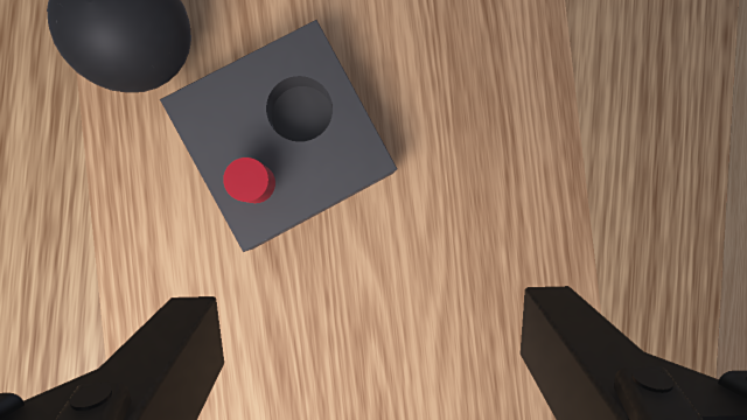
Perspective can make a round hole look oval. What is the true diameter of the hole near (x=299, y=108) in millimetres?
about 36mm

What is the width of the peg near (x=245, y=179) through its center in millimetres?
about 22mm

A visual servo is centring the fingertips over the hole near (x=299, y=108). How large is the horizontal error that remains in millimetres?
about 87mm

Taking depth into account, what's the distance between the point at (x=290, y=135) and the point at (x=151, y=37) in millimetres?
about 86mm

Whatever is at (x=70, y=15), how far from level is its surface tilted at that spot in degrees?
about 22°

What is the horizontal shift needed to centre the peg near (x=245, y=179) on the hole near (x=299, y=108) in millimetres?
about 47mm

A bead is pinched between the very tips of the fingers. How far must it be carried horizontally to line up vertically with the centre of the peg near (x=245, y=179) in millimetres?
about 68mm

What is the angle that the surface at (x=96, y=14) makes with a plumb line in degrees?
about 79°

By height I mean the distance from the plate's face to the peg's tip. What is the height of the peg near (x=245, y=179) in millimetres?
about 24mm

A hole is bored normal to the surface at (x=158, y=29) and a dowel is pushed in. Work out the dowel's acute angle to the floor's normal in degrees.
about 53°

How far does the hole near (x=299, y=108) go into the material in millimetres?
about 20mm

